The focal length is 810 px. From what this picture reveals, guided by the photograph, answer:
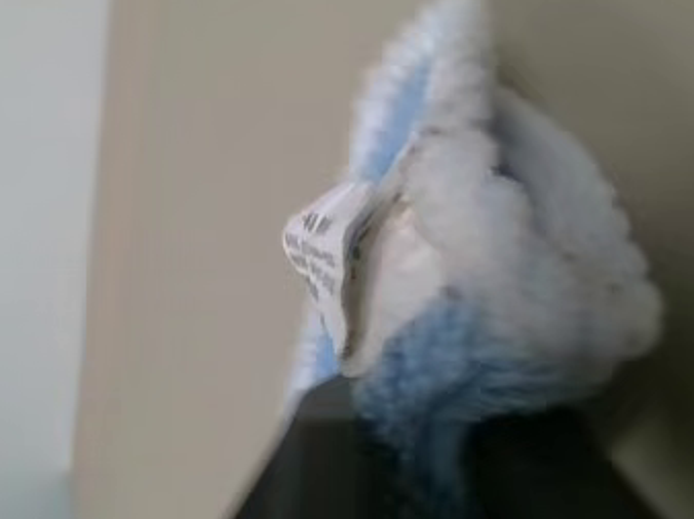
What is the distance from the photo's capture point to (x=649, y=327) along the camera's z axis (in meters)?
0.071

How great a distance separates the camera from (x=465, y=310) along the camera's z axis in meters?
0.069

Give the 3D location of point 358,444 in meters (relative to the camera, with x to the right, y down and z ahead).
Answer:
(0.001, 0.015, 0.065)

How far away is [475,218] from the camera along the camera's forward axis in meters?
0.074

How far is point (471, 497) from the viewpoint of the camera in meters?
0.069

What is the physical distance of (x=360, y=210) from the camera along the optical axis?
4.01 inches

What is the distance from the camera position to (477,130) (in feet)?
0.282

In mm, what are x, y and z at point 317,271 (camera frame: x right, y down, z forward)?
(-4, 2, 109)

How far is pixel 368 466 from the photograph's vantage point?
0.211 ft

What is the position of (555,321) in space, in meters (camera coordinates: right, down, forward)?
(0.017, 0.005, 0.066)

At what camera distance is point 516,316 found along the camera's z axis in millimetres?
67

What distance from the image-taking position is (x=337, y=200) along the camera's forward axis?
117mm

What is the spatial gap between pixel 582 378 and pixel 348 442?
20mm
